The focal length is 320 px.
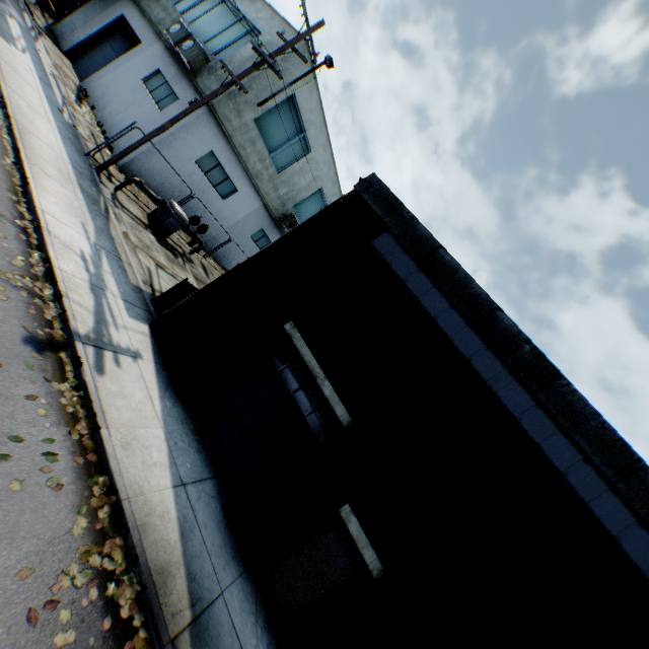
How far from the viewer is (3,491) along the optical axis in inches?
145

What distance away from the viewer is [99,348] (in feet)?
20.6

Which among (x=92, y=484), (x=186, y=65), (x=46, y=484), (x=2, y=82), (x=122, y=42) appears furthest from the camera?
(x=122, y=42)

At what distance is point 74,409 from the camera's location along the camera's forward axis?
517cm

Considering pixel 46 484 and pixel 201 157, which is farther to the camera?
pixel 201 157

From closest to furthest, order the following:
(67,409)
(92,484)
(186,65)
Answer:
1. (92,484)
2. (67,409)
3. (186,65)

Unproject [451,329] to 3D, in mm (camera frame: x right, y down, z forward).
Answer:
(2188, 78, 5578)

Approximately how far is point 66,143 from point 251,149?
8236 mm

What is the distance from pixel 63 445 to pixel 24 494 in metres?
0.86

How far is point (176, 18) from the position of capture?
16.7 m

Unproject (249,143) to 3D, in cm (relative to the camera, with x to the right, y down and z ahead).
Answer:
(-377, -916, 1642)

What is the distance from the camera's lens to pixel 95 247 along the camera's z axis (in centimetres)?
845

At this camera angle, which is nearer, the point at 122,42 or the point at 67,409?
the point at 67,409

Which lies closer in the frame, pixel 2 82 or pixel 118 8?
pixel 2 82

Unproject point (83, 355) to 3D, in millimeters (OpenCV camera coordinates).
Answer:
(-4288, 551, 5777)

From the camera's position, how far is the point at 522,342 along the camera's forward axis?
21.4 feet

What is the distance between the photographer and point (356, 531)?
611 cm

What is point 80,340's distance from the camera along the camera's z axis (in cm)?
593

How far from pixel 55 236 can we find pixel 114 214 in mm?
4339

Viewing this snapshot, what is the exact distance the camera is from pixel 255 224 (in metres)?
21.3

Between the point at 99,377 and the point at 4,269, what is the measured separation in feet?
7.97

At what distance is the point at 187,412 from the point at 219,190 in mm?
14274

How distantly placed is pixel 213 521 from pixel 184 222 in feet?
41.4
